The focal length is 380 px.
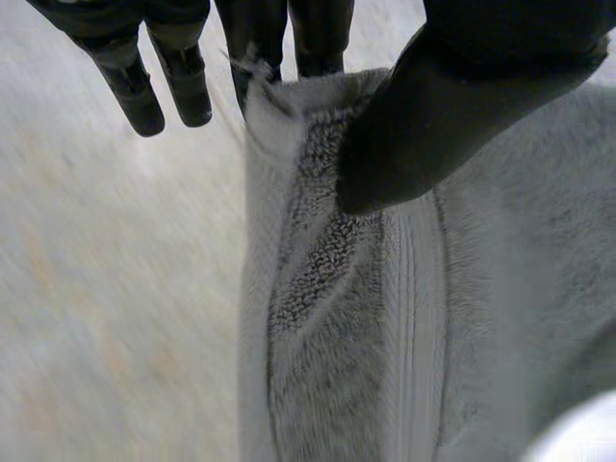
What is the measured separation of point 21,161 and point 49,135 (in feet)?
0.185

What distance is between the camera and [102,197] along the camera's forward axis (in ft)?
1.837

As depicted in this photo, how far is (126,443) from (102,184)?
36.0cm

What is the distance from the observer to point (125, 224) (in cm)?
55.6

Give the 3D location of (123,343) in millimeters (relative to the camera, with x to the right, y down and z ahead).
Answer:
(-244, 144, 495)

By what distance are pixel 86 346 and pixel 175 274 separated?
0.143m

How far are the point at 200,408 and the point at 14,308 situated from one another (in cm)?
26.6

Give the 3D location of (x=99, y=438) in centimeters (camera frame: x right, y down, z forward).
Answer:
(-25.0, 24.4, 44.7)

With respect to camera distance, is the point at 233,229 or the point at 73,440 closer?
the point at 73,440

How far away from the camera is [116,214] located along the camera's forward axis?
21.95 inches

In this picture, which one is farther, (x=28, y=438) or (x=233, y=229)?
(x=233, y=229)

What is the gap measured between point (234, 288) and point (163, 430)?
0.207 m

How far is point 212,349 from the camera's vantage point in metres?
0.529

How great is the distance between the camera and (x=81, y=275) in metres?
0.509

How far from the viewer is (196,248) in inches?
22.77

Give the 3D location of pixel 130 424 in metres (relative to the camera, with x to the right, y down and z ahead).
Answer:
(-0.220, 0.236, 0.462)

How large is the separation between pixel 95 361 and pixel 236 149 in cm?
39.4

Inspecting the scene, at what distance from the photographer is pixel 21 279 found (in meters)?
0.484

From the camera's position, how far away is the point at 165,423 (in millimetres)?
475

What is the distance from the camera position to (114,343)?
1.612ft

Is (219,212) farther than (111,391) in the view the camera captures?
Yes
